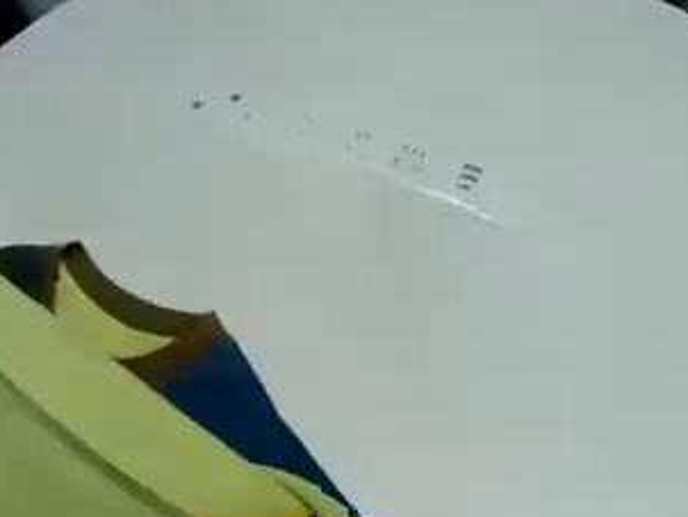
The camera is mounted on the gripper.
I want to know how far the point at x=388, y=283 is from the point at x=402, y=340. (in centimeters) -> roughly 3.5 centimeters
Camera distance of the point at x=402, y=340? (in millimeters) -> I'd say 241 millimeters.
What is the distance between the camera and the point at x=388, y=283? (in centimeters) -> The depth is 26.2 centimeters.
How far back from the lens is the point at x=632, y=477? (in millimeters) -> The camera is 189 millimeters from the point at x=632, y=477.
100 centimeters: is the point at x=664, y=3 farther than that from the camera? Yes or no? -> no
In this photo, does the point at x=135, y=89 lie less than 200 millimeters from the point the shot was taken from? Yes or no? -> no
